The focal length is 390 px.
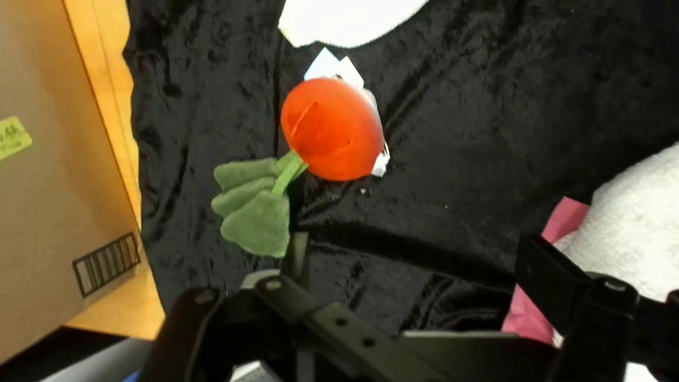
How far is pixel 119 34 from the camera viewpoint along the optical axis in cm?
38.3

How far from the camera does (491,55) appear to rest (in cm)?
29.5

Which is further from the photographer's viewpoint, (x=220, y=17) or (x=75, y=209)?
(x=75, y=209)

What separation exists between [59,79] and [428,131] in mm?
353

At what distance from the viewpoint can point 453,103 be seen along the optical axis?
31.3 centimetres

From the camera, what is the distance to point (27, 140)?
1.121 ft

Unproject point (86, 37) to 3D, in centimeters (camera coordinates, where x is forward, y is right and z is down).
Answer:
(39.5, -25.8, -15.8)

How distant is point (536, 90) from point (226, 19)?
265 millimetres

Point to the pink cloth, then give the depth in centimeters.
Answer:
(528, 315), 30.8 centimeters

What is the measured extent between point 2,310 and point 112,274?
10.3 centimetres

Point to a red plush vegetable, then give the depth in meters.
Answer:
(334, 129), 0.280 meters

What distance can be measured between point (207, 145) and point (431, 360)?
35.0 centimetres

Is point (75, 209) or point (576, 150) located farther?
point (75, 209)

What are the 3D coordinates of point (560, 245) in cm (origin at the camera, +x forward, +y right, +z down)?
(29.9, 16.8, 4.1)

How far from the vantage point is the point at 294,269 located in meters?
0.126

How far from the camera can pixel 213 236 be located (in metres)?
0.422

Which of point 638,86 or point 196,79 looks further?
point 196,79

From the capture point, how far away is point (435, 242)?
0.352 meters

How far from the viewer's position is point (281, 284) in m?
0.115
